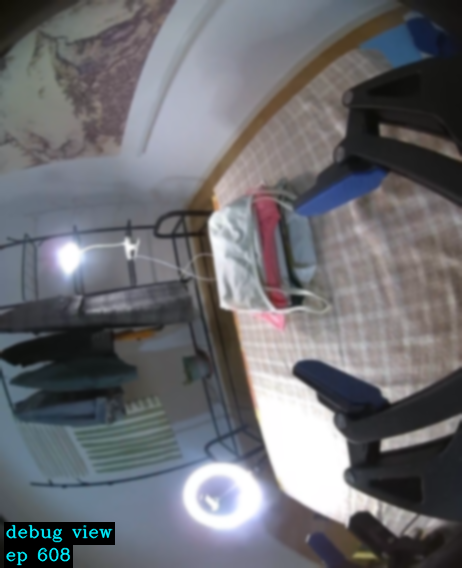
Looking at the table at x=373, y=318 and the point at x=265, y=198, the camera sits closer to the table at x=373, y=318.
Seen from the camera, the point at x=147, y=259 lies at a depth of 149.6 cm.
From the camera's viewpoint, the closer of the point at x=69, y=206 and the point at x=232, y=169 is the point at x=232, y=169.
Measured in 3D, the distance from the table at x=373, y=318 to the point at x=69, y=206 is 174.9 cm.
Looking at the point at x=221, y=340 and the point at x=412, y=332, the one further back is the point at x=221, y=340.
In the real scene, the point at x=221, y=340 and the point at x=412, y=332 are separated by 129.5 cm, point to point.
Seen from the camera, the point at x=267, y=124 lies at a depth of 42.2 cm.
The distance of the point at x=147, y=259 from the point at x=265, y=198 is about 131.8 cm.
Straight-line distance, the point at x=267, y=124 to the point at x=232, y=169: 18.4 cm.
